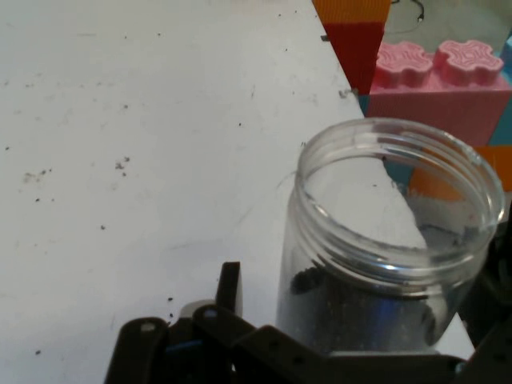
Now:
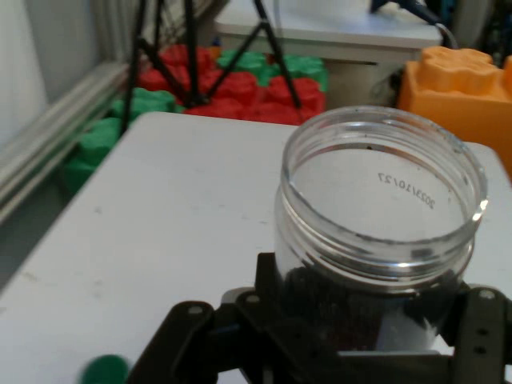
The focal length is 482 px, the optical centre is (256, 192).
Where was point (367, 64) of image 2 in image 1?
out of view
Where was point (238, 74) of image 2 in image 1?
out of view
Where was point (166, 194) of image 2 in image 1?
out of view
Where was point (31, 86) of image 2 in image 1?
out of view
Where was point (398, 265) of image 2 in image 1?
moved
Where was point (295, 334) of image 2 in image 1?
on the gripper
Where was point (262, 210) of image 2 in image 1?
[29, 73]
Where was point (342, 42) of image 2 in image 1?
out of view
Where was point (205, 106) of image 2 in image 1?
out of view
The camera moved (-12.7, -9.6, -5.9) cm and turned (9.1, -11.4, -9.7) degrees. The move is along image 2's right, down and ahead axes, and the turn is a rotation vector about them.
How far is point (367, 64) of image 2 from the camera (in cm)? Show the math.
In image 1: out of view, so can't triangulate
Estimated depth: about 254.2 cm
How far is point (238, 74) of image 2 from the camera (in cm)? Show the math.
In image 1: out of view, so can't triangulate
Estimated depth: about 115.4 cm
